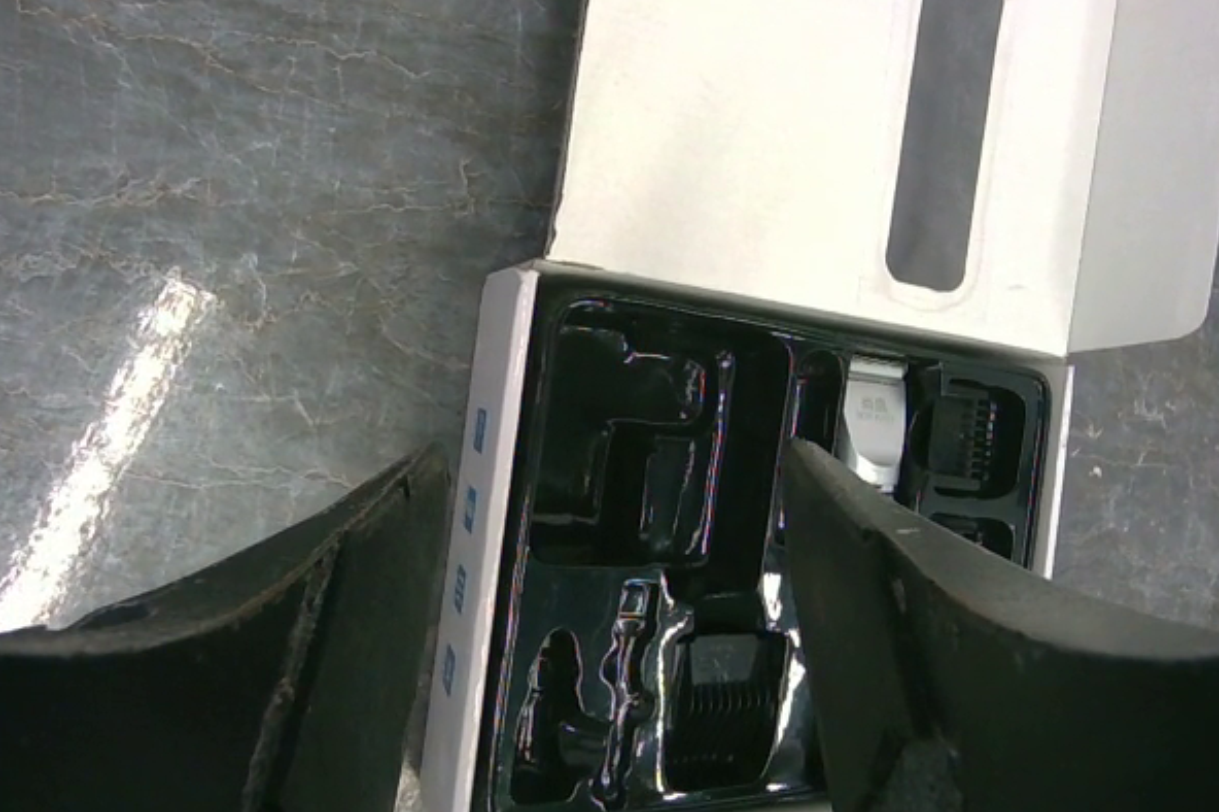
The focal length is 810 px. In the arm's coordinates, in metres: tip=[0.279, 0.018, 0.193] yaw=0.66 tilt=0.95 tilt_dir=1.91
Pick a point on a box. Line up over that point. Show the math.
Box: pixel (484, 543)
Going straight down, the gripper lands at: (434, 409)
Error right in the picture ≈ 0.006 m
Error up in the picture ≈ -0.041 m
Picture right, in the arm's axes = (cos(yaw), sin(yaw)) = (cos(0.66), sin(0.66)) = (0.790, 0.613)
Picture up, in the arm's axes = (-sin(yaw), cos(yaw)) = (-0.613, 0.790)
Move = error right × picture right + error up × picture up = 0.006 × (0.790, 0.613) + (-0.041) × (-0.613, 0.790) = (0.030, -0.029) m
Goal = tip + move = (0.279, 0.018) + (0.030, -0.029) = (0.309, -0.011) m
Distance to move = √(0.030² + (-0.029)²) = 0.042 m
Lined up before moving (within 0.02 m)? 0.042 ≥ 0.02, so no
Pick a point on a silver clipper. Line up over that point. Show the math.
Silver clipper: pixel (878, 415)
Going straight down, the gripper lands at: (434, 409)
Error right in the picture ≈ 0.185 m
Error up in the picture ≈ -0.007 m
Picture right, in the arm's axes = (cos(yaw), sin(yaw)) = (cos(0.66), sin(0.66)) = (0.790, 0.613)
Picture up, in the arm's axes = (-sin(yaw), cos(yaw)) = (-0.613, 0.790)
Move = error right × picture right + error up × picture up = 0.185 × (0.790, 0.613) + (-0.007) × (-0.613, 0.790) = (0.150, 0.108) m
Goal = tip + move = (0.279, 0.018) + (0.150, 0.108) = (0.429, 0.126) m
Distance to move = √(0.150² + 0.108²) = 0.185 m
Lined up before moving (within 0.02 m)? 0.185 ≥ 0.02, so no
